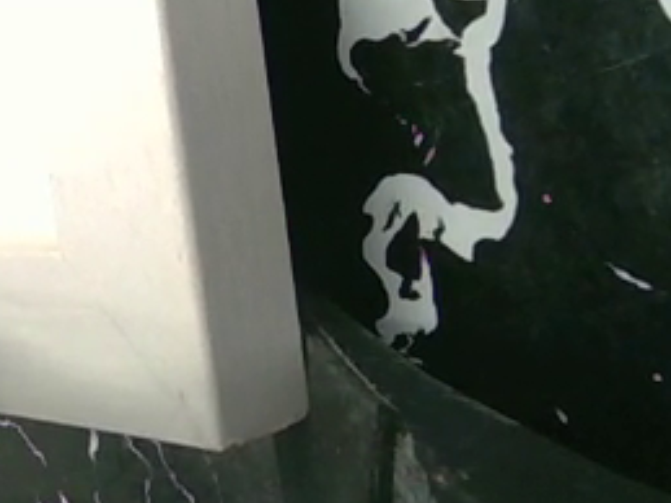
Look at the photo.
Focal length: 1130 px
**Seen from the camera, which is farther off, the point at column 234, row 364 or the point at column 488, row 315?**
the point at column 488, row 315

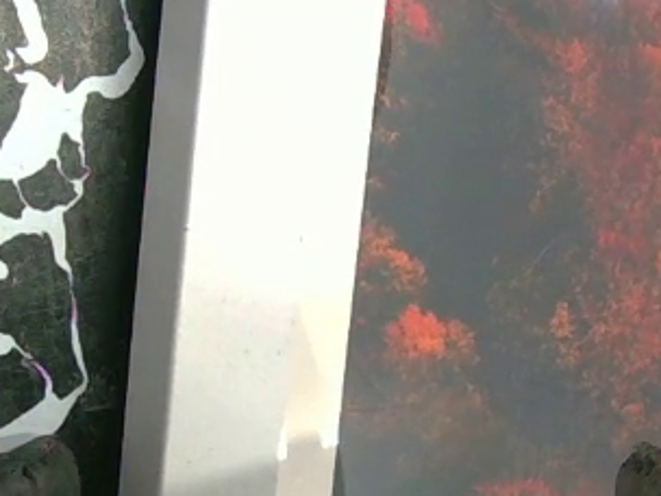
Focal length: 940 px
**Seen from the camera, which is farther off, the point at column 620, row 414 or the point at column 190, row 90?**
the point at column 620, row 414

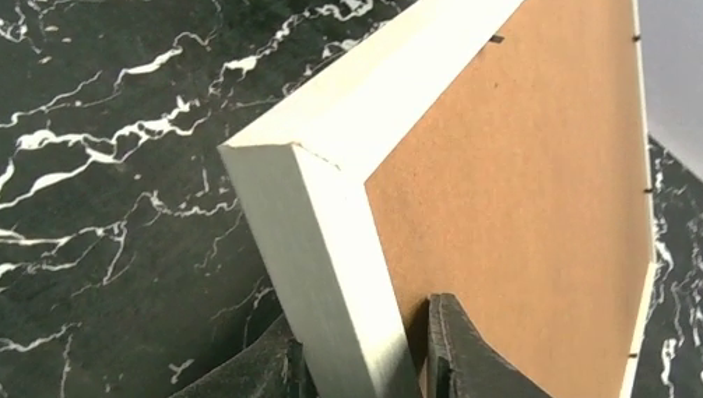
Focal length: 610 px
**Seen from the camera, which is farther off, the point at column 220, row 215 or the point at column 431, row 331?**
the point at column 220, row 215

